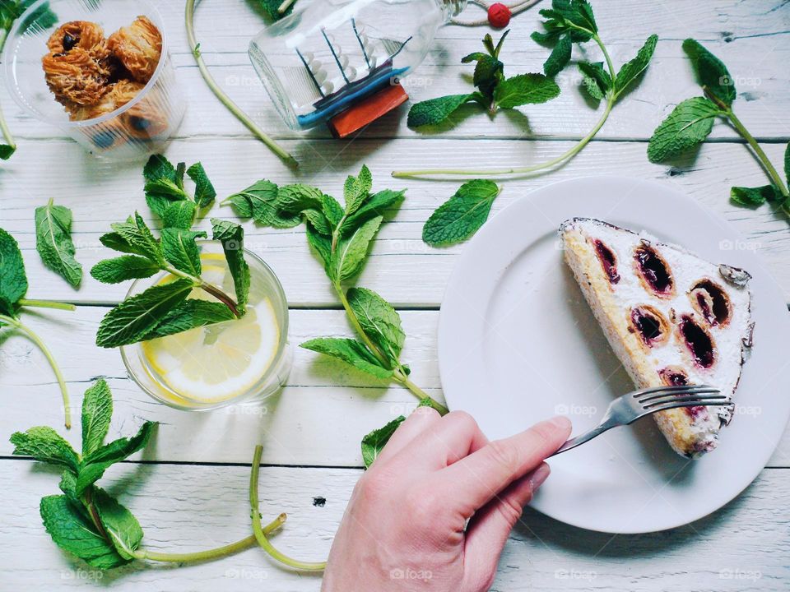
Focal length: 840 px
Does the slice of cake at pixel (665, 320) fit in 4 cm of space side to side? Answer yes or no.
no

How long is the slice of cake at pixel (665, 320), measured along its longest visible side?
About 13.5 cm.

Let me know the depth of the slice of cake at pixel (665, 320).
About 47.8 cm from the camera.

